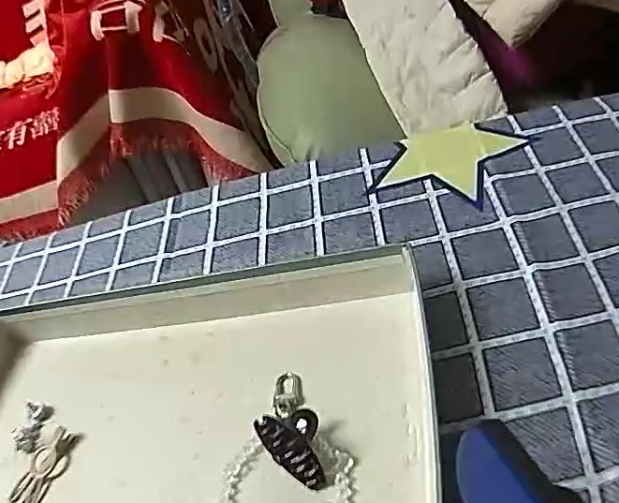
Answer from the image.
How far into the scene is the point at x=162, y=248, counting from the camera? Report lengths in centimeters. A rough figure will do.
42 cm
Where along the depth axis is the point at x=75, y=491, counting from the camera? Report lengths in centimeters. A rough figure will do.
27 cm
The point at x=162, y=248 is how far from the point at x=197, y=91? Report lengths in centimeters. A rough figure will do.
54 cm
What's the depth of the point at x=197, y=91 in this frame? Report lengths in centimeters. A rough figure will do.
88 cm
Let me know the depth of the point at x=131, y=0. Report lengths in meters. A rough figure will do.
0.83 m
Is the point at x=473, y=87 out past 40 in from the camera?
No
